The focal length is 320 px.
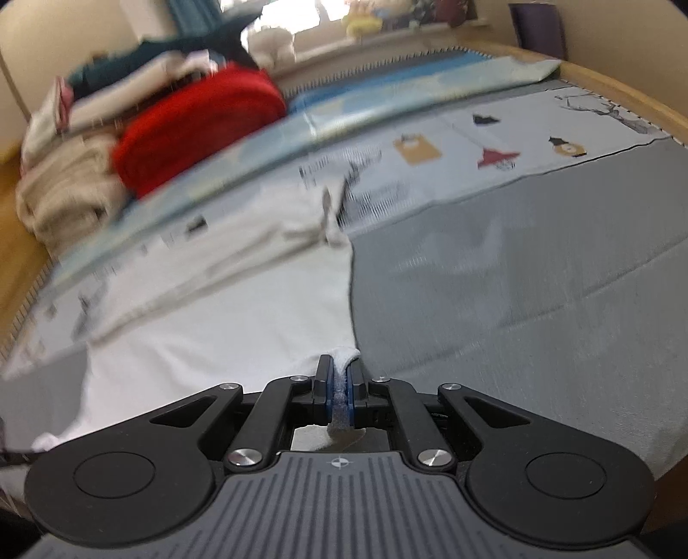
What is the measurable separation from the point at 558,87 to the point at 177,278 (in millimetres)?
940

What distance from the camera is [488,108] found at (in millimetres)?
556

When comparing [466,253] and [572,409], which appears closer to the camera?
[572,409]

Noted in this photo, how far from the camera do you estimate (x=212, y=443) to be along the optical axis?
0.065 metres

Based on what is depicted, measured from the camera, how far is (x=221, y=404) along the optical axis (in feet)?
0.257

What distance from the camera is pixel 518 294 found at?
0.873 feet

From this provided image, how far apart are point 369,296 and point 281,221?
0.607ft

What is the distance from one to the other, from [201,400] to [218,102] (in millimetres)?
919

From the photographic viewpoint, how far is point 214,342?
35.3 cm

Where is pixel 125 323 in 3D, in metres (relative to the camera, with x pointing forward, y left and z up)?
(0.449, 0.359, -0.057)

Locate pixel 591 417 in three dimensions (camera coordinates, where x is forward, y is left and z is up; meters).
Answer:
(0.170, -0.185, -0.095)

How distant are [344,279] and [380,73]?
1.046 metres

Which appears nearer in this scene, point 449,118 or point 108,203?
point 449,118

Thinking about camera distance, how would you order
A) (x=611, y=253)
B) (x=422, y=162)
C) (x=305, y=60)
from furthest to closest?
(x=305, y=60) > (x=422, y=162) > (x=611, y=253)

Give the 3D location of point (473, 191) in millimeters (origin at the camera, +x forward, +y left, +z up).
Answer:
(385, -174, 127)

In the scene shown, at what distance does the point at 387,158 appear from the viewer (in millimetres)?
517

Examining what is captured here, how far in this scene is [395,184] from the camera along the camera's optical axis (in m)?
0.453

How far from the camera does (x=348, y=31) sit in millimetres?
1060

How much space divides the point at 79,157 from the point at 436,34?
4.957 ft

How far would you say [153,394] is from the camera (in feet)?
1.081

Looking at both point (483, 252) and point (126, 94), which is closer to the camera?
point (483, 252)

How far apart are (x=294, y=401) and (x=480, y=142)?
0.533 meters

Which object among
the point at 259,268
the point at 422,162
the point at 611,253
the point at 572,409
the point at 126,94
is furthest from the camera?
the point at 126,94
